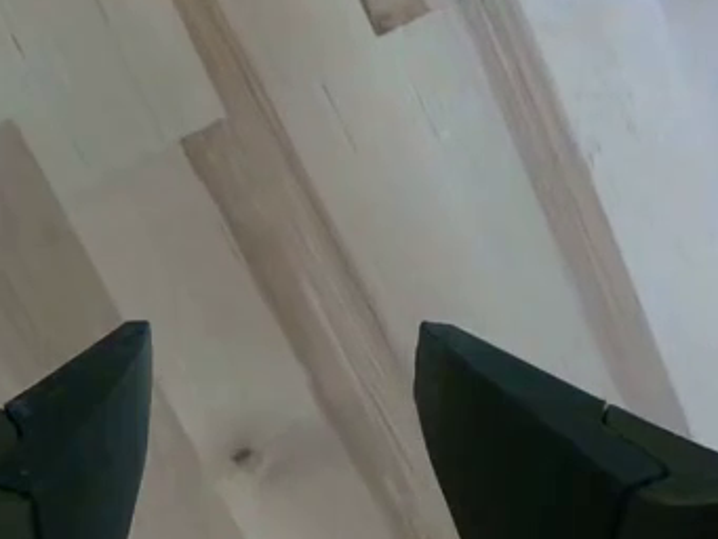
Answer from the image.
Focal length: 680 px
**Question:** dist the spot at pixel column 257, row 485 to the spot at pixel column 691, row 97, in mm? Leave out the unit.
**Answer:** 167

**Question:** Farther one, the spot at pixel column 342, row 17 or the spot at pixel column 691, row 97?
**Answer:** spot at pixel column 691, row 97

**Question:** Please report the distance between the lens and the spot at pixel column 156, row 207. I need it in mm. Leave out the unit.
**Answer:** 150

